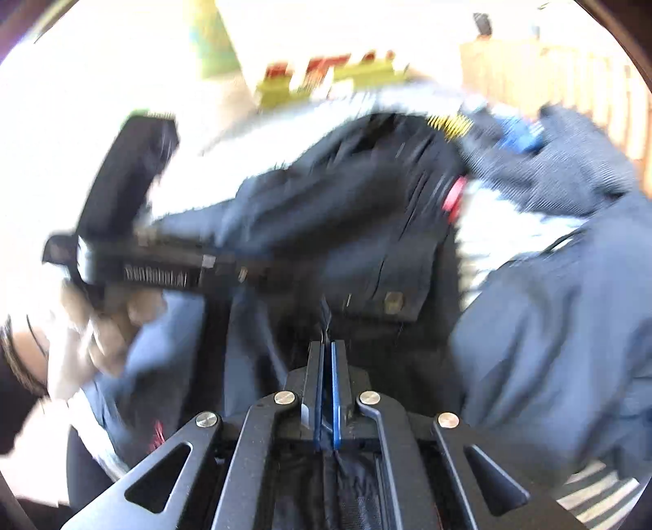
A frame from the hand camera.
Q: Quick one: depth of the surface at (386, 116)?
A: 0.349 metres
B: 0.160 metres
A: A
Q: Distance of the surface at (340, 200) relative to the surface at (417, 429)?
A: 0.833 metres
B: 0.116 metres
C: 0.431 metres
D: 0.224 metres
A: D
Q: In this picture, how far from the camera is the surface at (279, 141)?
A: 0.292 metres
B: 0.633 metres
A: B
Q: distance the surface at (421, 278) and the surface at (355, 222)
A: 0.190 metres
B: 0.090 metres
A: B
